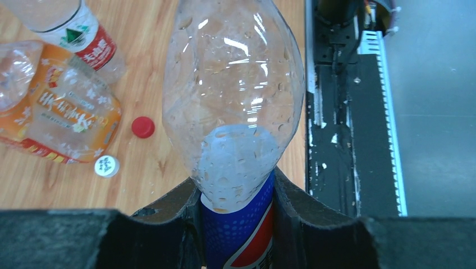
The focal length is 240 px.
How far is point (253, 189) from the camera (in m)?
0.080
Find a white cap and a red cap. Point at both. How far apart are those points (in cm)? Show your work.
White cap: at (106, 166), depth ≈ 33.4 cm
Red cap: at (142, 123), depth ≈ 35.5 cm
Difference in the image plane ≈ 7.4 cm
Depth difference = 35.5 - 33.4 = 2.1 cm
Distance = sqrt(difference in the image plane^2 + depth difference^2) = sqrt(7.4^2 + 2.1^2) = 7.7 cm
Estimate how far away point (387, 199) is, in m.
0.327
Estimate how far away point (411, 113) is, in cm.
36.6
